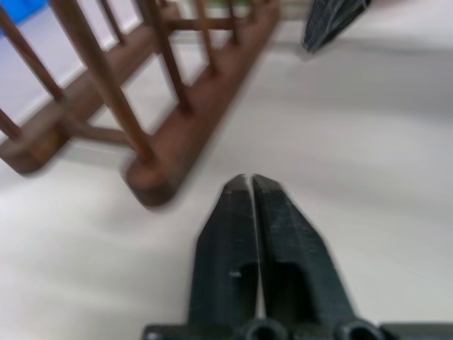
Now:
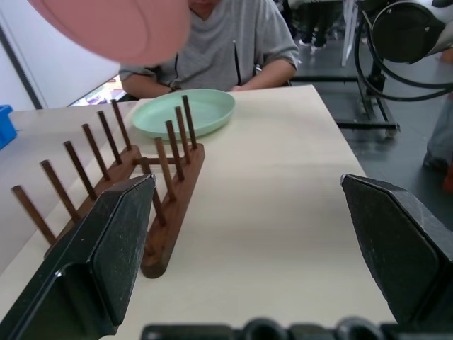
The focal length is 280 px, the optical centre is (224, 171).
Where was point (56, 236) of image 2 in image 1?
[20, 125]
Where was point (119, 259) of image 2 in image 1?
on the gripper
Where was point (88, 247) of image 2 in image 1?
on the gripper
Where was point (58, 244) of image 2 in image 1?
on the gripper
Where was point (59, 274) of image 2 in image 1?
on the gripper
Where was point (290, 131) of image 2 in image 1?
out of view
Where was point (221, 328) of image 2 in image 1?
on the gripper
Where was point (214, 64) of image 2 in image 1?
out of view
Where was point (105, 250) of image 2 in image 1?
on the gripper
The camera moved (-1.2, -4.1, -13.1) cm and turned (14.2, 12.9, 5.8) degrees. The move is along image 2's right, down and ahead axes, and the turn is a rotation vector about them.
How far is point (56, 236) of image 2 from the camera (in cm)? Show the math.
In image 1: (20, 125)
Lens distortion: small
Without the rotation = (20, 125) rotated by (-14.2, -12.9, -5.8) degrees = (-98, 222)
Shift in x = -98 - 56 = -154 px
Pixels from centre = -98 - 224 = -322 px
Depth = (focal length * move right - pixels from centre * move ahead) / shift = (280 * (-1.2) - (-322) * (-13.1)) / (-154) = (-336 - 4218.2) / (-154) = -4554.2 / (-154) = 29.6 cm
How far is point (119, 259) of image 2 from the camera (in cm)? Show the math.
In image 1: it moves with the camera, so can't triangulate
Depth ≈ 7.1 cm
